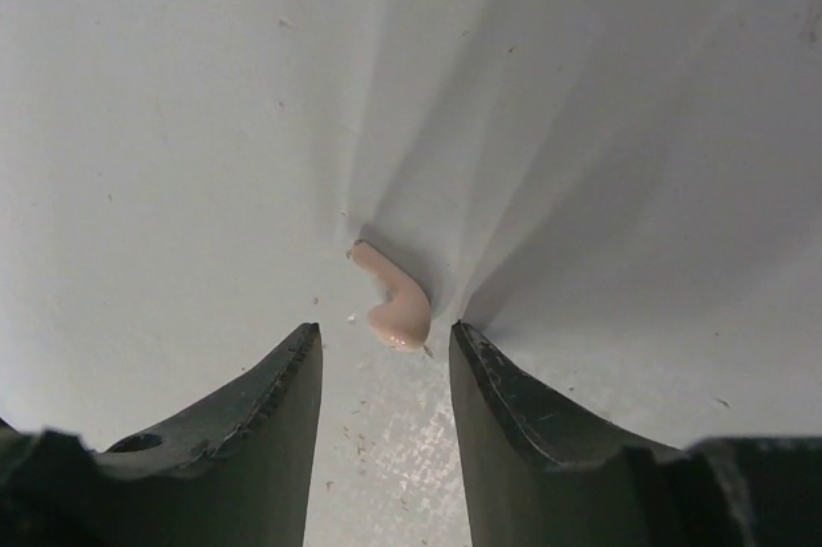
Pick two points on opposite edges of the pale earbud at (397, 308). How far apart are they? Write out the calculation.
Physical span ≈ 2.8 cm
Edges: (380, 254), (410, 350)
Span in the image = √((410 - 380)² + (350 - 254)²) = 101 px
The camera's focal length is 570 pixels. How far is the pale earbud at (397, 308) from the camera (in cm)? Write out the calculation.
Distance = focal length × physical span / span in the image = 570 × 2.8 / 101 = 15.8 cm
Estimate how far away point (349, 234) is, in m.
0.154
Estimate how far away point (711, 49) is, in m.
0.097
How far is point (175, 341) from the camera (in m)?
0.220
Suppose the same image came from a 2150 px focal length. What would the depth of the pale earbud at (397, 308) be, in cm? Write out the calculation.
Distance = focal length × physical span / span in the image = 2150 × 2.8 / 101 = 59.6 cm
